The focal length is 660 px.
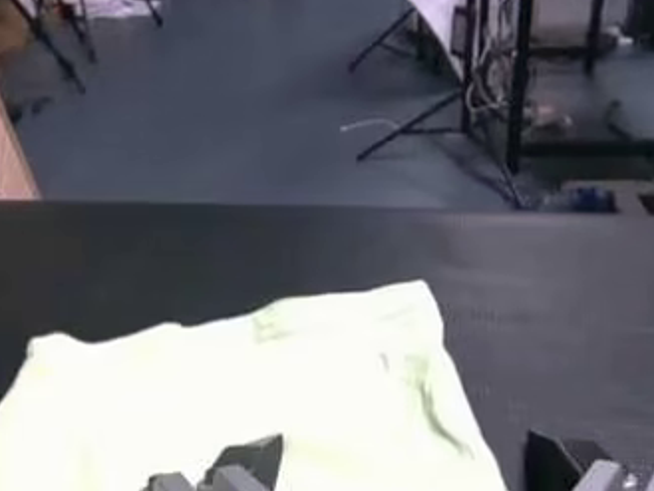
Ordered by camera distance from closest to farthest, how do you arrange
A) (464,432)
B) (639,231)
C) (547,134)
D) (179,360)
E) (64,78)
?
(464,432), (179,360), (639,231), (547,134), (64,78)

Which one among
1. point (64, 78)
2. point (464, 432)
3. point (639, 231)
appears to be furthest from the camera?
point (64, 78)

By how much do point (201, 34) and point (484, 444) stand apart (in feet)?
12.793

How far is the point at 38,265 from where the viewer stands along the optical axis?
1.104 ft

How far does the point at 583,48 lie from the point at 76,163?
2.308 meters

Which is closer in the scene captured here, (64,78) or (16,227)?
(16,227)

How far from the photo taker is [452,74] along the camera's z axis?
3.017 meters

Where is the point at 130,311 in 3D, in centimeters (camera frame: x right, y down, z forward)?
(-8.7, 3.0, 29.8)

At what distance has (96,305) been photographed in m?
0.305

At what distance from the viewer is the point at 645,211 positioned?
1.780 m

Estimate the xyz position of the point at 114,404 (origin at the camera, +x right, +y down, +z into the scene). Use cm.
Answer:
(-7.8, 5.9, 24.4)

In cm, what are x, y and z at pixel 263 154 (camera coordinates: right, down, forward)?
(-22.2, -32.2, 240.0)

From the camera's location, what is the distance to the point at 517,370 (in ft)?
0.808

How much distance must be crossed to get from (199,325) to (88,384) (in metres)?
0.052

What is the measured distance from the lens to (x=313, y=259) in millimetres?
322

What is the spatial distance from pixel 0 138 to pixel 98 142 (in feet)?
4.624

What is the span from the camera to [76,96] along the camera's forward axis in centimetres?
307.8

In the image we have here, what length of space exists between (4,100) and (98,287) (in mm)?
3115

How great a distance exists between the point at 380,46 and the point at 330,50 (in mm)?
258

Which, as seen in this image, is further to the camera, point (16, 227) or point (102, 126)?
point (102, 126)

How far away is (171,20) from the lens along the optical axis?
4176 mm

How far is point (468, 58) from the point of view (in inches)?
79.07
